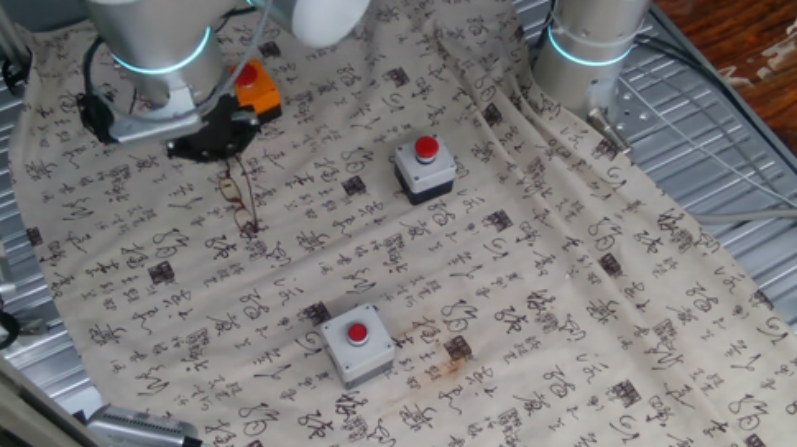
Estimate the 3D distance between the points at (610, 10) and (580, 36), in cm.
6.4
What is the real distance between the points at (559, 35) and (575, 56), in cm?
3.8
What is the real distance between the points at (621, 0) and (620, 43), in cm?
8.7
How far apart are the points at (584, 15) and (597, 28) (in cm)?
2.6
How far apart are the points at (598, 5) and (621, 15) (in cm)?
3.6
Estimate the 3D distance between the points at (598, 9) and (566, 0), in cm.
5.4
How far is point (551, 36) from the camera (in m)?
1.098
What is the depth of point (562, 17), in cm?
104.8
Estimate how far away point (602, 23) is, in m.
1.010
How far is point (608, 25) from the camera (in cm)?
101.1
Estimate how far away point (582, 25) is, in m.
1.026
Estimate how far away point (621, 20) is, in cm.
100.6
